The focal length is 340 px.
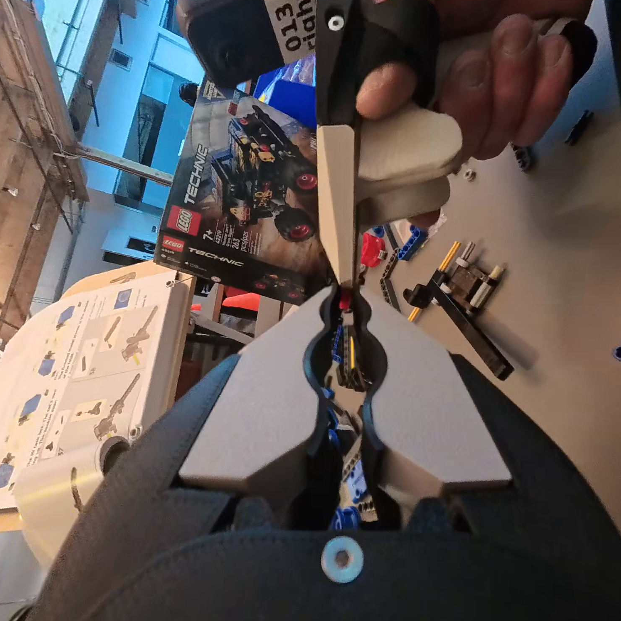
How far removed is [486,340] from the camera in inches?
7.35

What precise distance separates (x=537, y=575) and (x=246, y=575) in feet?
0.134

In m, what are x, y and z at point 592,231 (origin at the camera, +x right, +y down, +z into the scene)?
(0.140, -0.039, 0.155)

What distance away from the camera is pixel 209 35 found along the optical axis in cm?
19.4

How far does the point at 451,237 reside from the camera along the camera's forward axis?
24.7cm

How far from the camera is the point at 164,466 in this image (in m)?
0.068

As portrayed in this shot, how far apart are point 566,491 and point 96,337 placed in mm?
536

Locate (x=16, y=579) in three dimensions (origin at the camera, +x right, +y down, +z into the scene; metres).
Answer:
(-3.933, 3.663, 4.920)

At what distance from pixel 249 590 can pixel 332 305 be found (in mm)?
85

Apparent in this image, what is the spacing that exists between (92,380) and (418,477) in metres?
0.474

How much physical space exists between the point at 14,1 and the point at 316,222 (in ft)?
18.859

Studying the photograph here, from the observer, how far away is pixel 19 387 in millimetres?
494

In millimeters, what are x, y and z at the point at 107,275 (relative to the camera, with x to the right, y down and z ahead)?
(-309, -53, 566)

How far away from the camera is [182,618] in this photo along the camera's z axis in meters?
0.044

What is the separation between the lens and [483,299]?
0.203m

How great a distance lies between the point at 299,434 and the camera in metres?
0.072

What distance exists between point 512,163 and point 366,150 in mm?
127

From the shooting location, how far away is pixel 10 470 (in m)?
0.419
